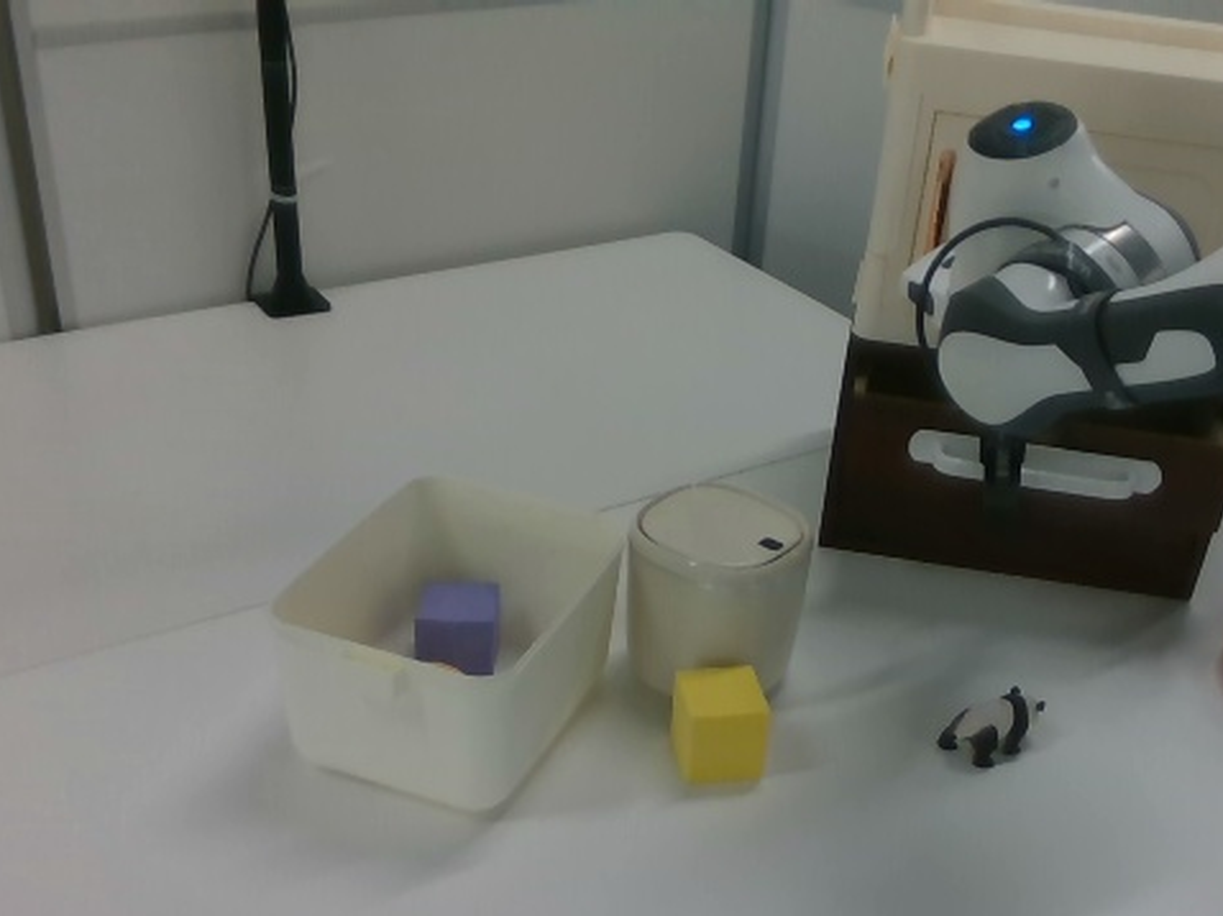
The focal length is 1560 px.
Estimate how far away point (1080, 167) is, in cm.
96.8
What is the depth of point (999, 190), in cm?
98.1
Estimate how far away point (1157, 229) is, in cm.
96.1
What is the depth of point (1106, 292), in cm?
94.3
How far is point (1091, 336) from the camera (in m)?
0.873
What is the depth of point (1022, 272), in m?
0.952
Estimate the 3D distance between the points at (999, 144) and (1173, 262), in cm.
13.1
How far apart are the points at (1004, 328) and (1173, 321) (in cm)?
12.3
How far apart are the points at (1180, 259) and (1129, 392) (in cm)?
13.6
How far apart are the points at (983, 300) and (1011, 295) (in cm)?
1.7
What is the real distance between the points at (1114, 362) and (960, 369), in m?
0.115
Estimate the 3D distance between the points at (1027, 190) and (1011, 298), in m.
0.087
